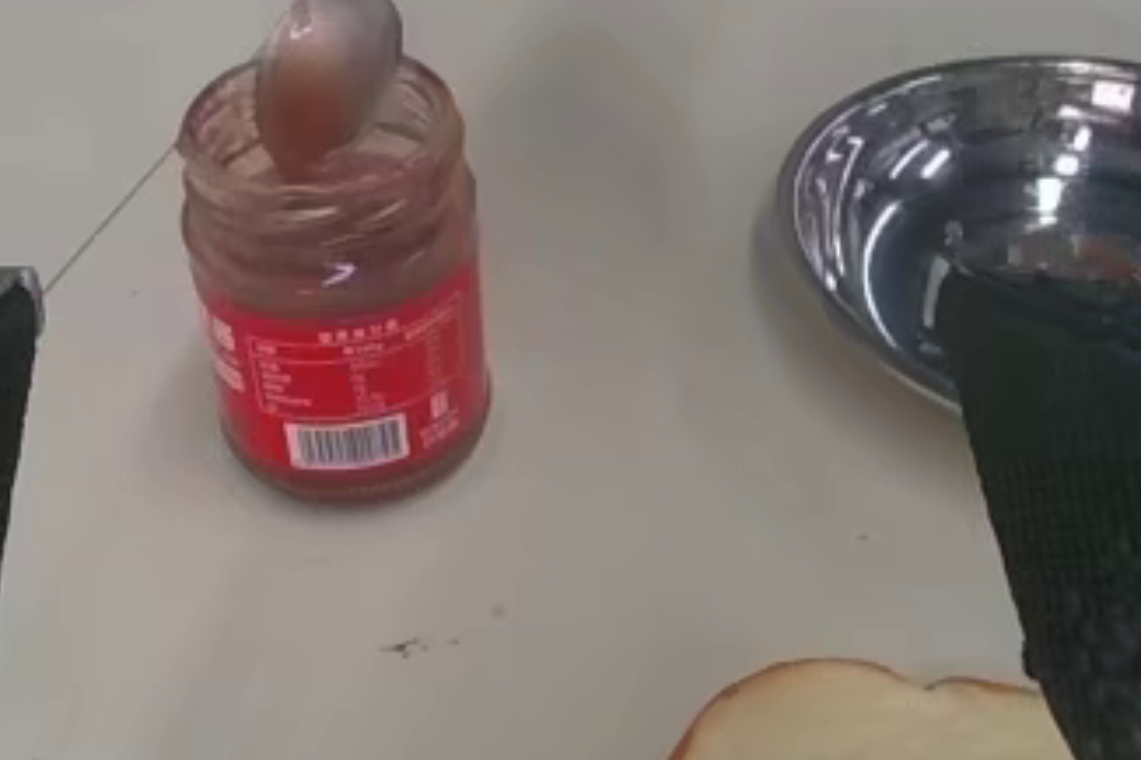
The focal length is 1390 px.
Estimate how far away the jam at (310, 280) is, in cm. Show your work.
Physical size ≈ 5.3 cm
Opposite edges: (197, 289), (477, 269)
Size in the image = sqrt((477 - 197)^2 + (289 - 269)^2) = 281 px
Distance = focal length * physical size / size in the image = 1390 * 5.3 / 281 = 26.2 cm
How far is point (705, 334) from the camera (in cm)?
31.3
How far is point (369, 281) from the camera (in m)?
0.249
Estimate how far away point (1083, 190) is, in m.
0.325
